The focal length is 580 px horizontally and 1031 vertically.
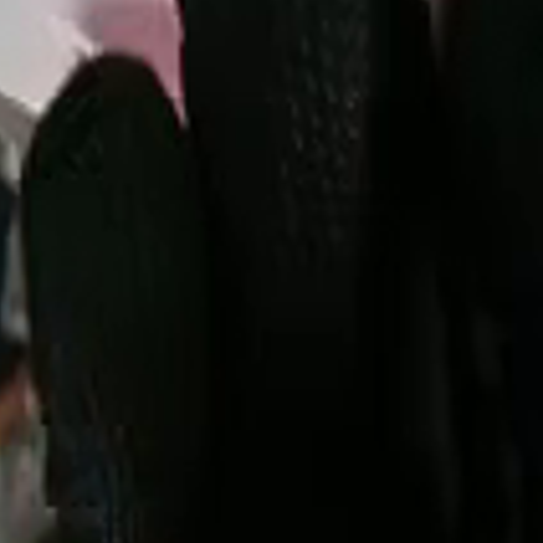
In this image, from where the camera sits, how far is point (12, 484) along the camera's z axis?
1.949 m

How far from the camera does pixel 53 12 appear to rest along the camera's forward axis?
0.508 ft

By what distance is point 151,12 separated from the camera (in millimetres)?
152

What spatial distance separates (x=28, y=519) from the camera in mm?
1943

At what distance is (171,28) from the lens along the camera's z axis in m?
0.156

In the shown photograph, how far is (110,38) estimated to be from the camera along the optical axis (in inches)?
6.28

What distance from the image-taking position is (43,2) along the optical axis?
0.153m

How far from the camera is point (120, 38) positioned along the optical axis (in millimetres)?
159
